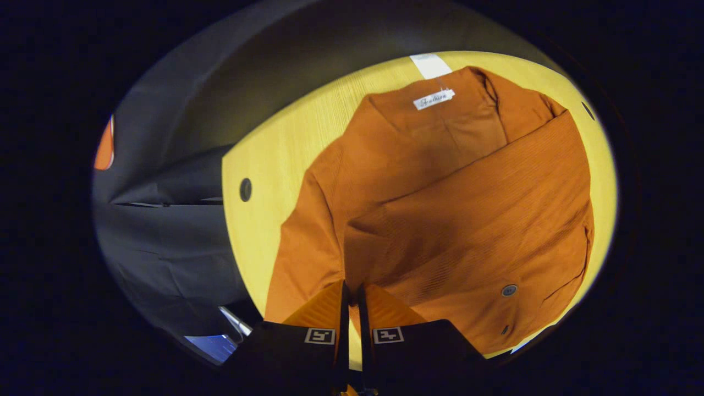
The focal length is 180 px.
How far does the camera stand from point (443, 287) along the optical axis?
17.6 centimetres

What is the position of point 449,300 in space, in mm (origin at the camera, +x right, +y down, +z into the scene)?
(124, 143, 169)

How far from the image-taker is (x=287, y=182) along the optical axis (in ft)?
0.978

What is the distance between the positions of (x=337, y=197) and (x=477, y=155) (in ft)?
0.624

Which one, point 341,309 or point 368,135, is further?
point 368,135

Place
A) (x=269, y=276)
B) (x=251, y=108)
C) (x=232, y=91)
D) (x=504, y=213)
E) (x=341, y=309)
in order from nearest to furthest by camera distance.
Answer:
1. (x=341, y=309)
2. (x=504, y=213)
3. (x=232, y=91)
4. (x=251, y=108)
5. (x=269, y=276)

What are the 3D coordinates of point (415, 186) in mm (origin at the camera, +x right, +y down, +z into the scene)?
(70, -21, 190)

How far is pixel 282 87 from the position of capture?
217 millimetres

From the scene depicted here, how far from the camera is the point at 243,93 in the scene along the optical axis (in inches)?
7.37

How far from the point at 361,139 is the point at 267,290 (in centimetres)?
45.0

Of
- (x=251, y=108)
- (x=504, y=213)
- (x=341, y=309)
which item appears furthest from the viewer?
(x=251, y=108)

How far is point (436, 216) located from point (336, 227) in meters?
0.131

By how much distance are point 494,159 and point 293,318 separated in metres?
0.247

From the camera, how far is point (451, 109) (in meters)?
0.172

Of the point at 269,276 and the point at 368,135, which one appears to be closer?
the point at 368,135

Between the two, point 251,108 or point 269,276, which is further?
point 269,276

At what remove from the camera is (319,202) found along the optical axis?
0.826 ft

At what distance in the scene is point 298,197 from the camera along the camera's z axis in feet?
0.908

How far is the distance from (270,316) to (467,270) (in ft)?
1.571

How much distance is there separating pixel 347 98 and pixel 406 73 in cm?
10.8

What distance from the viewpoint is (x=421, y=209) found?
18.4 cm

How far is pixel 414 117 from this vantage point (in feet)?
0.639

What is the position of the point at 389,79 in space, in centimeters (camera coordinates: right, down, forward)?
(5.5, -21.5, 20.6)
